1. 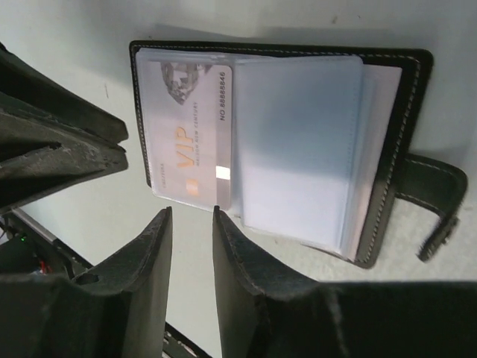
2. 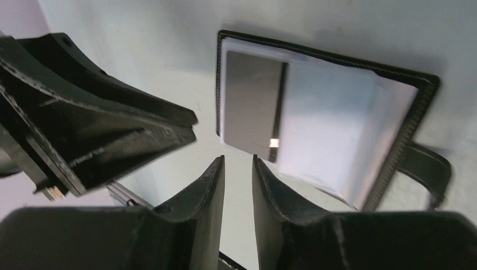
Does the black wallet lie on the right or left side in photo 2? right
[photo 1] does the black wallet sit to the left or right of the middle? right
